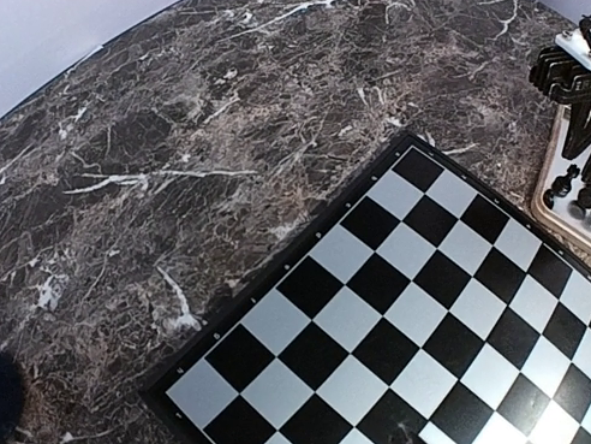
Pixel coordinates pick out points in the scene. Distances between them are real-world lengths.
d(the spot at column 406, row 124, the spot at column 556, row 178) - 14.1 cm
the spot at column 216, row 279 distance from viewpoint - 28.2 cm
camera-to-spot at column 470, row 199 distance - 29.3 cm
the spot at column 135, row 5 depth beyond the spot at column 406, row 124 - 9.8 cm
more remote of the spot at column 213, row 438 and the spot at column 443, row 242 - the spot at column 443, row 242
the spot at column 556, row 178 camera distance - 30.3 cm
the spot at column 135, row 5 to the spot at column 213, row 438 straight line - 49.3 cm
